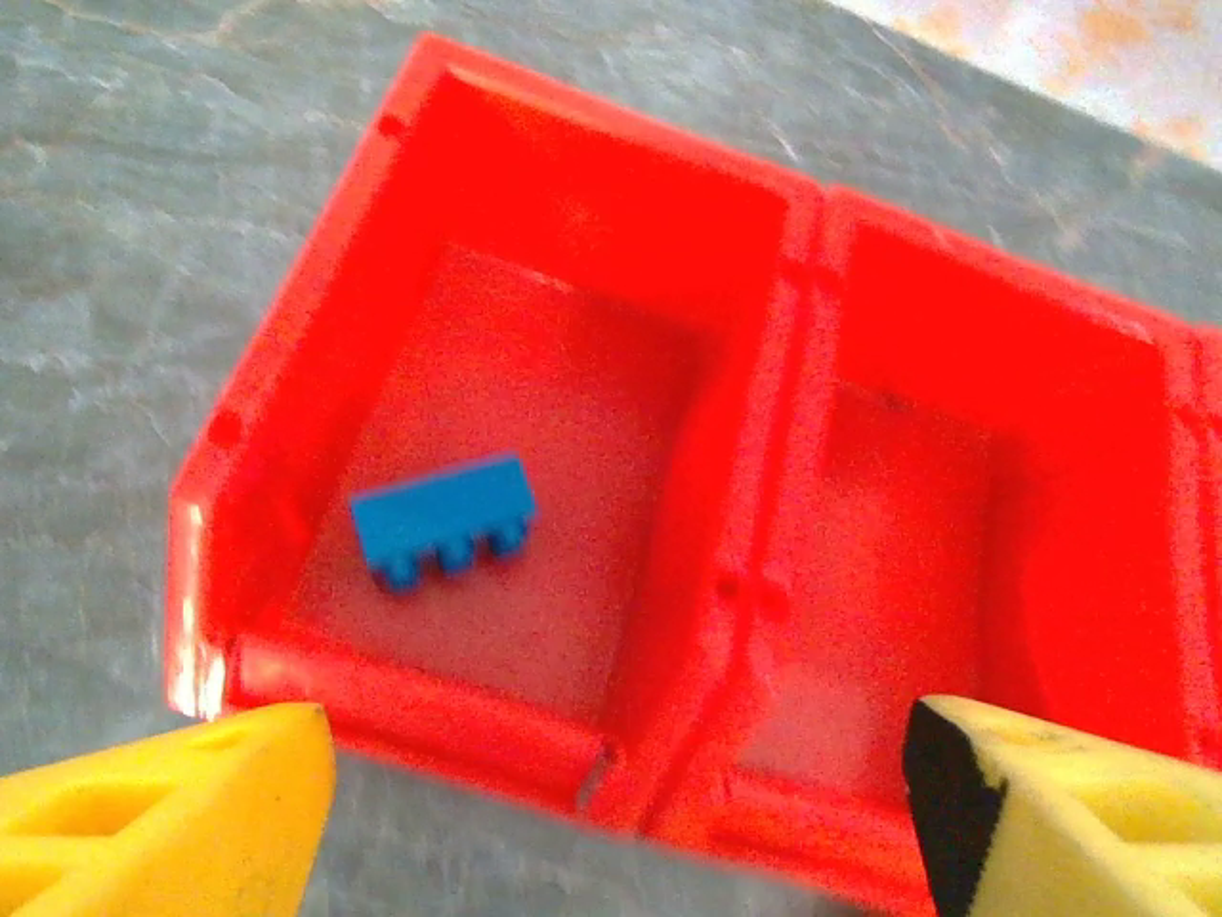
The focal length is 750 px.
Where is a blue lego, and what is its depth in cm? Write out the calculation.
Pixel: (440, 514)
Edges: (361, 548), (534, 500)
Apparent span = sqrt((534 - 361)^2 + (548 - 500)^2) = 180 px
Actual span ≈ 4.8 cm
Distance = focal length * actual span / apparent span = 750 * 4.8 / 180 = 20.0 cm
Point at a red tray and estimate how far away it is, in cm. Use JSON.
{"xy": [860, 463], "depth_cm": 27.3}
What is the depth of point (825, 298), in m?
0.199
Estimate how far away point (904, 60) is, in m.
0.360
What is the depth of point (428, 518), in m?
0.203
